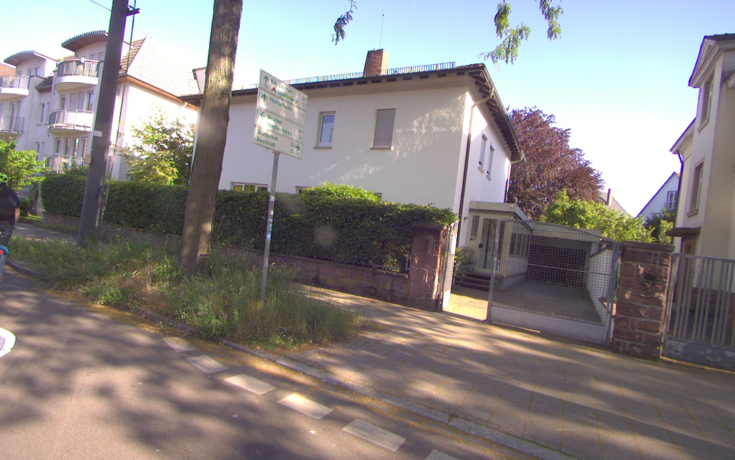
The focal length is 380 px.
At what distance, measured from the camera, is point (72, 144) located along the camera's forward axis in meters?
24.0

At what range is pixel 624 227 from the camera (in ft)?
82.6

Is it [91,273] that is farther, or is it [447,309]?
[447,309]

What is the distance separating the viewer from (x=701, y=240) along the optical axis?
43.6 feet

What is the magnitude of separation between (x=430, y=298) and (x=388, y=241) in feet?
5.12

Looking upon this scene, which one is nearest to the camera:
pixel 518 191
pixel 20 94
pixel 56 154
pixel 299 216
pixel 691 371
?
pixel 691 371

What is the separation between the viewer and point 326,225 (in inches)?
361

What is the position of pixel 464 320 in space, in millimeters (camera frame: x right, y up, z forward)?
(1889, -1522, 7461)

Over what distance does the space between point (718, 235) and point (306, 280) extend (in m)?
14.0

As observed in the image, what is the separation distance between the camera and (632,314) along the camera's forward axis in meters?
6.23

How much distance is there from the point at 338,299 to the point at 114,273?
4068 millimetres

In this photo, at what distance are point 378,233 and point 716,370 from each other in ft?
20.9

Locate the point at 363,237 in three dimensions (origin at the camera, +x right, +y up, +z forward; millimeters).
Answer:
(-122, 68, 8614)

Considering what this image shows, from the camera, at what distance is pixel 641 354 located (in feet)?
20.2

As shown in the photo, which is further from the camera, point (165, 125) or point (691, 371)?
point (165, 125)

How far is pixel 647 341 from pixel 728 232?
1031 cm

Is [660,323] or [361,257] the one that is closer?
[660,323]

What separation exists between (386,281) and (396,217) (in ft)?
4.53

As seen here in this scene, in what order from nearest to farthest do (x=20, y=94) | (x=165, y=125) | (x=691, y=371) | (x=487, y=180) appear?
(x=691, y=371)
(x=487, y=180)
(x=165, y=125)
(x=20, y=94)

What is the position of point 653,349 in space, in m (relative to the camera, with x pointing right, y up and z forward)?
(4.59, -1.69, 6.09)

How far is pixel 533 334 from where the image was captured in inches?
278

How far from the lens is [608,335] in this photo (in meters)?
6.59

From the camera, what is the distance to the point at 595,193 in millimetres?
44923
